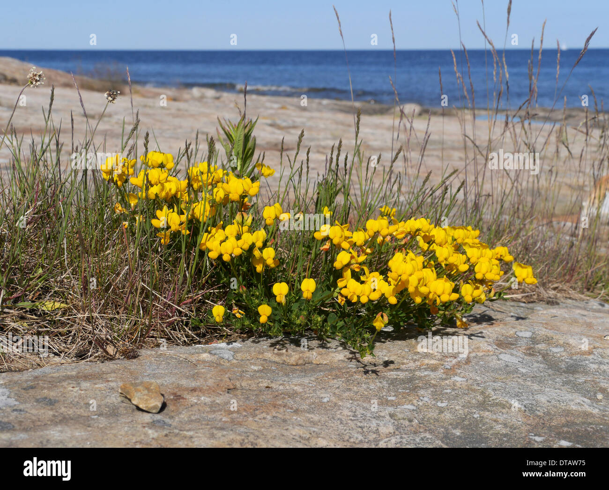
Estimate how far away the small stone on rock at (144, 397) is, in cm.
65.2
